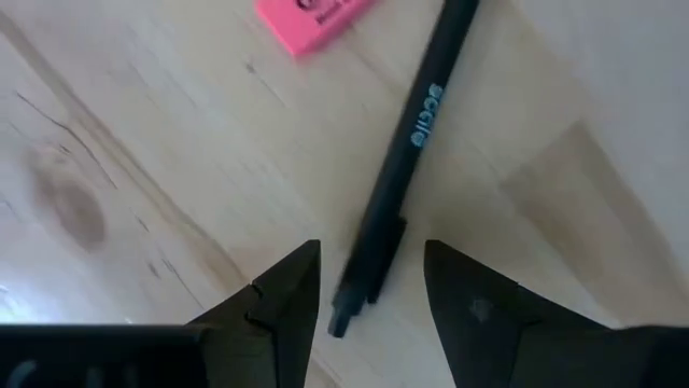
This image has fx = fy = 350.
vertical offset of the pink eraser from the tool axis in the gripper's frame?
Options: down: 7.0 centimeters | up: 7.0 centimeters
up: 7.0 centimeters

If the gripper were to line up with the pink eraser, would it shift left or right?
Options: left | right
left

Along the approach direction, how far is the pink eraser past the fingertips?
Options: 1.4 centimeters | 2.6 centimeters
2.6 centimeters

